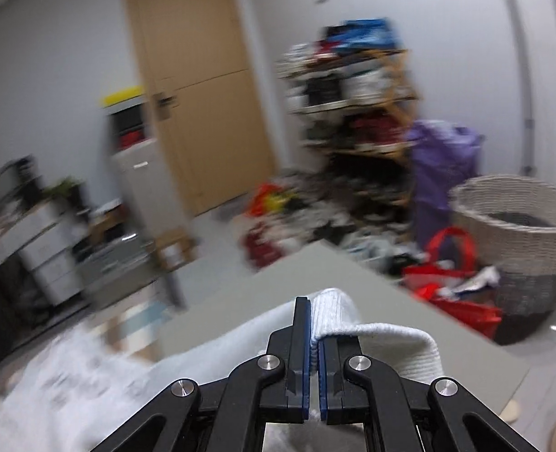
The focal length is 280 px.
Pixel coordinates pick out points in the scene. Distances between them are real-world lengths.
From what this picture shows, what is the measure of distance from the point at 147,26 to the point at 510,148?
1.986 m

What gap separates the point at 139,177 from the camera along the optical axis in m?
1.272

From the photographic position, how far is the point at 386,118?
0.787 metres

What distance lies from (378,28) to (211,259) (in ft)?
4.023

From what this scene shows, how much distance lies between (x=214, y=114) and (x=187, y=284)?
1094 millimetres

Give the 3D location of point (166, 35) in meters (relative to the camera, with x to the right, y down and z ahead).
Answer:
(-0.760, -1.203, 1.369)

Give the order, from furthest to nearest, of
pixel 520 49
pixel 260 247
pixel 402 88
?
pixel 260 247
pixel 402 88
pixel 520 49

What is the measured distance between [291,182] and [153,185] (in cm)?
82.0

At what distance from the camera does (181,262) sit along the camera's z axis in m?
1.344

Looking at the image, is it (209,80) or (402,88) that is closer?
(402,88)

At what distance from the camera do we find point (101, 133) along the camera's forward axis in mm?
1419

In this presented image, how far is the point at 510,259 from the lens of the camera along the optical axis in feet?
1.399

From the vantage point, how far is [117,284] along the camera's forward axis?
1.177m

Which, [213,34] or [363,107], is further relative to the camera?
[213,34]

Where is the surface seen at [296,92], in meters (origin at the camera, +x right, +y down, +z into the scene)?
(0.063, -0.546, 1.048)

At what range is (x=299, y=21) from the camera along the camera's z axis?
115.7 centimetres

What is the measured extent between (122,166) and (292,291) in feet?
4.025

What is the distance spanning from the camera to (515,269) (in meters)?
0.425

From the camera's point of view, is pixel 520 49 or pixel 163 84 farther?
pixel 163 84

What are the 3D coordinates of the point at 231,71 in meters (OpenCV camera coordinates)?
(-0.339, -1.020, 1.639)

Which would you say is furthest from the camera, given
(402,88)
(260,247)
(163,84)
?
(163,84)

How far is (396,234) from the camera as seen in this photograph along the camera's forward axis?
98.0 centimetres

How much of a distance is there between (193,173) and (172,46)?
2.852 feet
